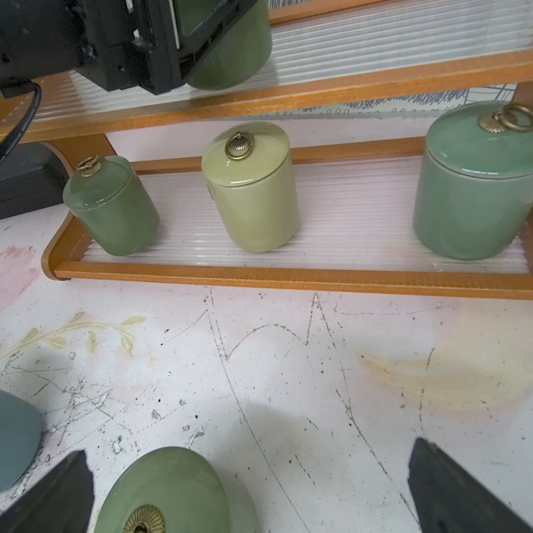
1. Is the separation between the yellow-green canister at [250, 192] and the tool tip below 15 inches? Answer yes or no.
yes
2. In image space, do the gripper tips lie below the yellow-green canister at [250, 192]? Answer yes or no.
yes
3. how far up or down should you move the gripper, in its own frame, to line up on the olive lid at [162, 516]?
3.2 inches down
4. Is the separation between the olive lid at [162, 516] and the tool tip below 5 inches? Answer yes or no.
yes
